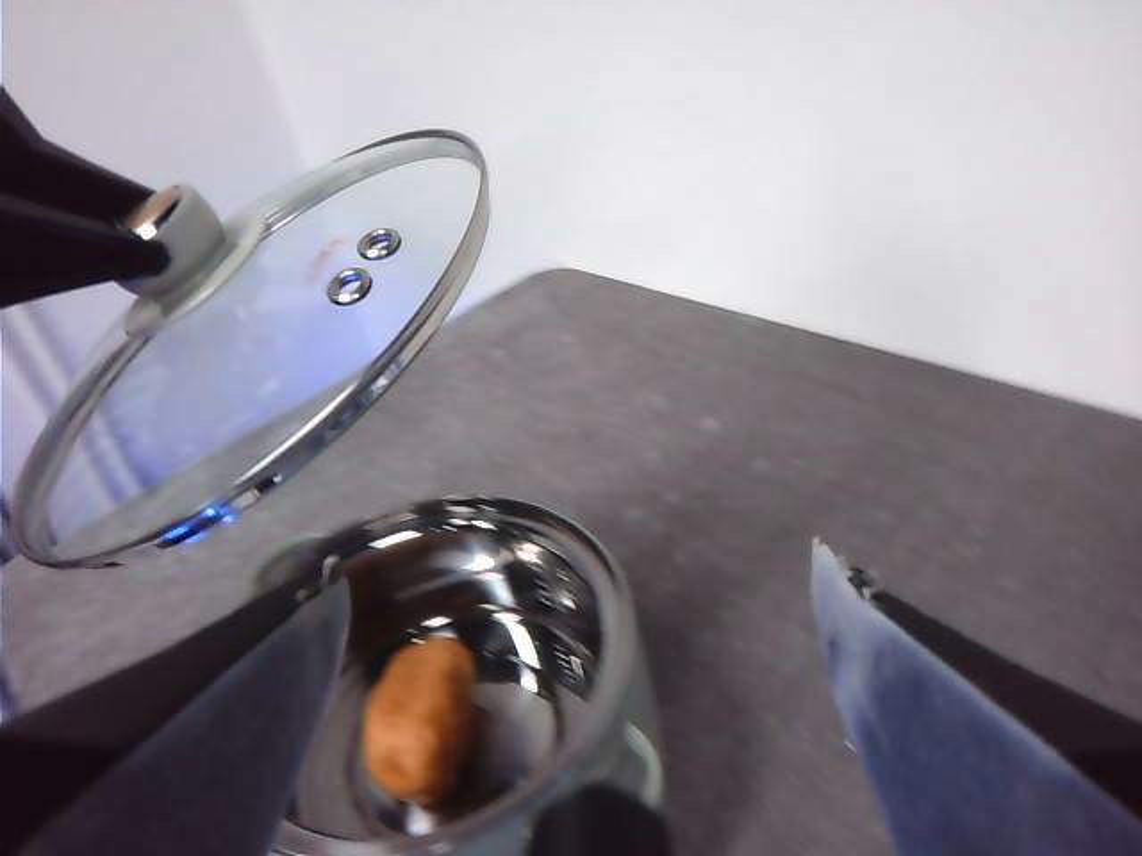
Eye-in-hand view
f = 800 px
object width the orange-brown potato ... 6.2 cm.
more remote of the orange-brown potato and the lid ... The orange-brown potato.
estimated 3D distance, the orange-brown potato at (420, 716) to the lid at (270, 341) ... 24.4 cm.
